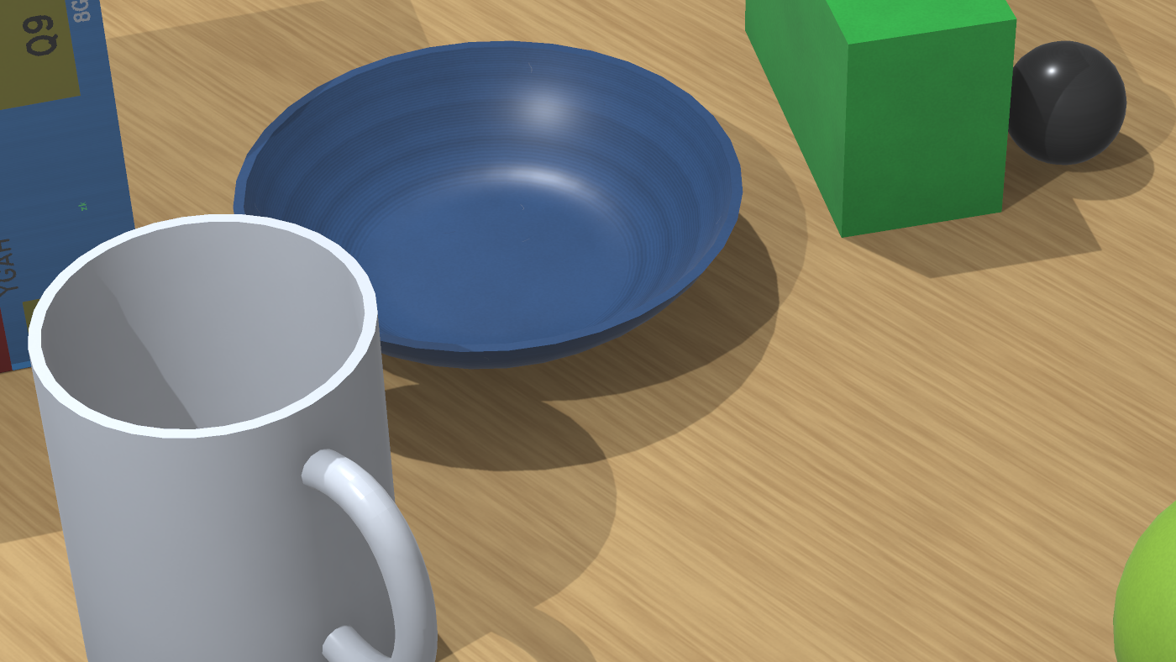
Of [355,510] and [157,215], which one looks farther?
[157,215]

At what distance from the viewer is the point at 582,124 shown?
908 millimetres

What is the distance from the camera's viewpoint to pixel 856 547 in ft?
2.595

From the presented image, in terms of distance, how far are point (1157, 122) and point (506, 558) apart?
270 mm

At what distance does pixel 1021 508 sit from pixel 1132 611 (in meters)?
0.098

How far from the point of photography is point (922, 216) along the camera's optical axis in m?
0.891

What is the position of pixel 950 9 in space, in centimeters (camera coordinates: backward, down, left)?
(-85.7, -9.1, -10.2)

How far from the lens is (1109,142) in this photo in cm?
90.1

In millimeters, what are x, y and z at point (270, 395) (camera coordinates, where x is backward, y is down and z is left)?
(-772, 16, 81)

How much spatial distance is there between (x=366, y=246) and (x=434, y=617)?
21.5 centimetres

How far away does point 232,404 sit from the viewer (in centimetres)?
77.5

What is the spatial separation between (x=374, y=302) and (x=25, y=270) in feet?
0.524

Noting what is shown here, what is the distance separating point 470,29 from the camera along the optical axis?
38.46 inches

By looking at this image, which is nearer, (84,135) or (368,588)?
(368,588)

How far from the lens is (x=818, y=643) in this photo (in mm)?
765

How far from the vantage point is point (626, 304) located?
85.8cm

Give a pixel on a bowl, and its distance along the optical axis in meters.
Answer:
(503, 195), 0.903 meters

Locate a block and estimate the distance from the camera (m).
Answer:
(893, 102), 0.862 m

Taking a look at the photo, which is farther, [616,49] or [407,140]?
[616,49]
